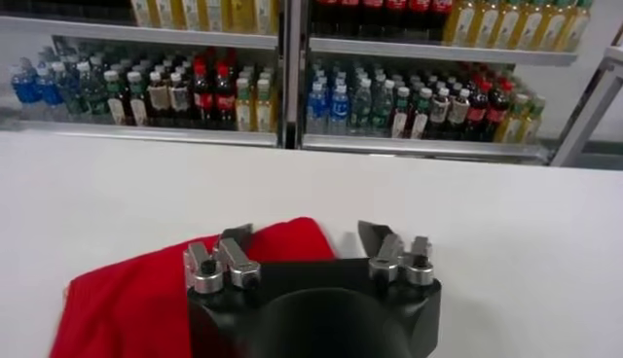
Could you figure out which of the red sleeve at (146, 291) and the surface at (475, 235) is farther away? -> the surface at (475, 235)
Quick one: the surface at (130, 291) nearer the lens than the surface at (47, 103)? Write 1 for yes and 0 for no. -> 1
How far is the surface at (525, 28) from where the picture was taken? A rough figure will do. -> 102 cm
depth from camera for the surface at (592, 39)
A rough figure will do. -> 108 cm
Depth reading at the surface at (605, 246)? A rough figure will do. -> 23 cm
